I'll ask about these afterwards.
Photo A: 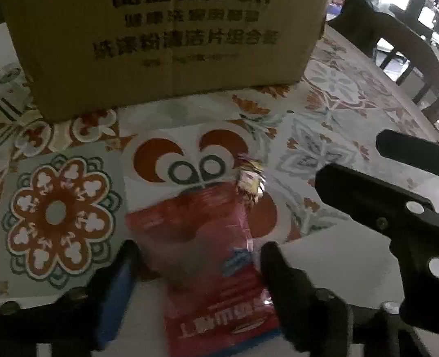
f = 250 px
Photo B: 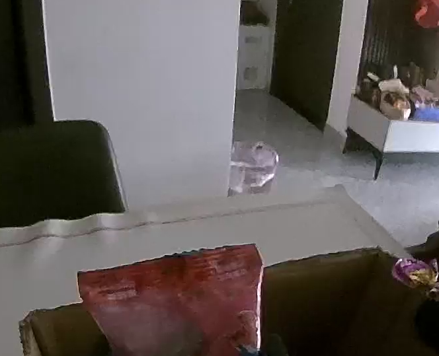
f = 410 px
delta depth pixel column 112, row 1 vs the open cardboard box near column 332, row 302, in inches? Pixel column 112, row 1 sits 31.9 inches further back.
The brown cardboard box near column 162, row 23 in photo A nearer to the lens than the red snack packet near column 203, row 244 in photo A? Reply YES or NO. NO
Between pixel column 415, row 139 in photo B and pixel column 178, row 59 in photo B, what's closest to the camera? That's pixel column 178, row 59 in photo B.
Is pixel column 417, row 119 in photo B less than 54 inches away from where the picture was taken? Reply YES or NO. NO
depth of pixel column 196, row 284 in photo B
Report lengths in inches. 4.3 inches, roughly.
